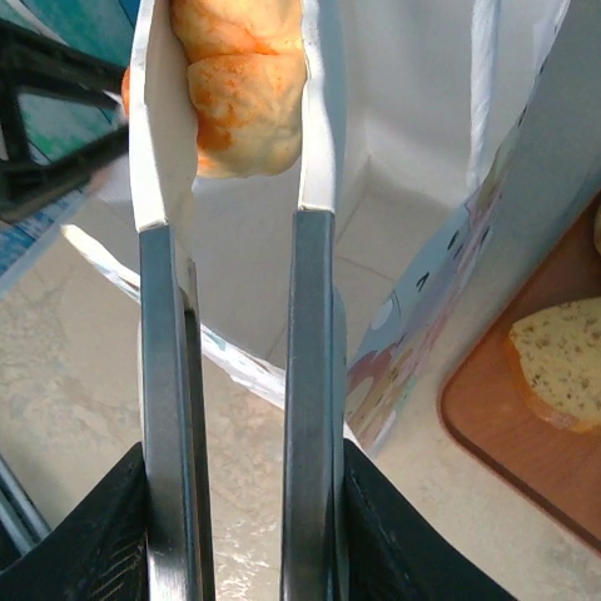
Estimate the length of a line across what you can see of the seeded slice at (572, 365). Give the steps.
Physical size ≈ 7.7 cm
Edge pixels: (572, 302), (572, 415)
Size in the image = 415 − 302 = 113 px
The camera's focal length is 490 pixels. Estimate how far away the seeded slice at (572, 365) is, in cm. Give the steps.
Distance = focal length × physical size / size in the image = 490 × 7.7 / 113 = 33.4 cm
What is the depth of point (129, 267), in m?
0.17
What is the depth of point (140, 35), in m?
0.11
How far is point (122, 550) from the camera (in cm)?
6.9
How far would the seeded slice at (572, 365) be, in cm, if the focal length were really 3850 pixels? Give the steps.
Distance = focal length × physical size / size in the image = 3850 × 7.7 / 113 = 262.3 cm
